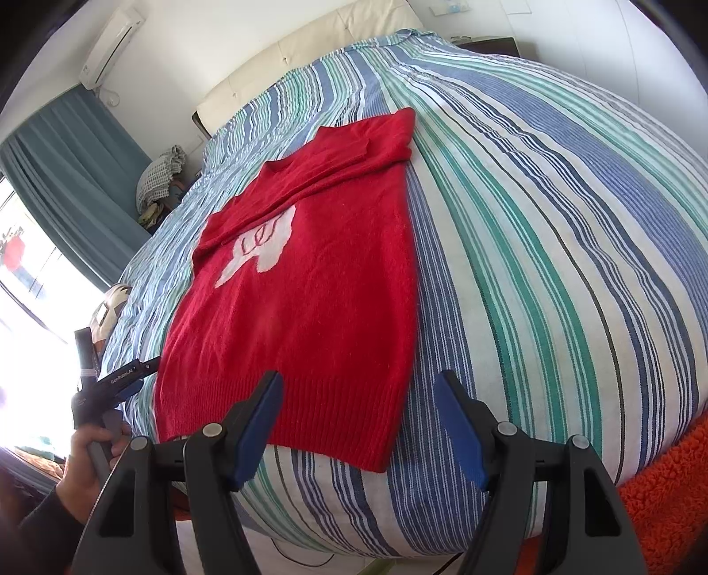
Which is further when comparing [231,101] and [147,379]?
[231,101]

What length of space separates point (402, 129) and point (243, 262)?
0.254 meters

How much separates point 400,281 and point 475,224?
2.74 inches

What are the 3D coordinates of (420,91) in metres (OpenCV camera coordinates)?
(0.121, -0.403, 0.388)

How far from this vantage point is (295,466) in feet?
0.487

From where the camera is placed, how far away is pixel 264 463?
15.9 centimetres

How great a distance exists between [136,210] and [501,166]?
264.1 centimetres

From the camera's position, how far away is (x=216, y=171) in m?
1.143

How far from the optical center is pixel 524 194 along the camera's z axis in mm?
162

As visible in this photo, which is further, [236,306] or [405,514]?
[236,306]

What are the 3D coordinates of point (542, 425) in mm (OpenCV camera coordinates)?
(88, 57, 97)

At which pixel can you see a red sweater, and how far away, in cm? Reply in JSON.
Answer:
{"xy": [305, 319], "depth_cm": 18.7}

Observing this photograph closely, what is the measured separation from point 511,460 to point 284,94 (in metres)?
1.694

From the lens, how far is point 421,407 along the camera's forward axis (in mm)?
131

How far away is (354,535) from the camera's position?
0.132 meters

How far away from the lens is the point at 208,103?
52.37 inches

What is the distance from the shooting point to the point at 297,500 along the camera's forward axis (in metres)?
0.145

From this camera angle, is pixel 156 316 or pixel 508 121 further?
pixel 156 316
